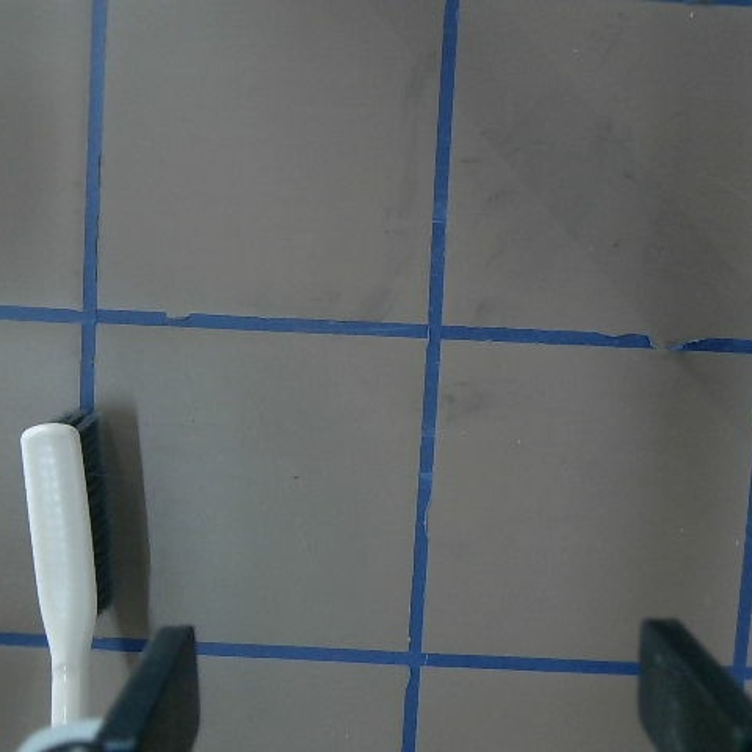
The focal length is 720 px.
**Question:** The white brush at pixel (x=52, y=445), left or right of the fingertips, and how much in m? Count right as positive.
**Answer:** -0.210

**Question:** Along the line the hand is pointing, how far ahead of the fingertips does the white brush at pixel (x=52, y=445) lie in m?
**Answer:** 0.303

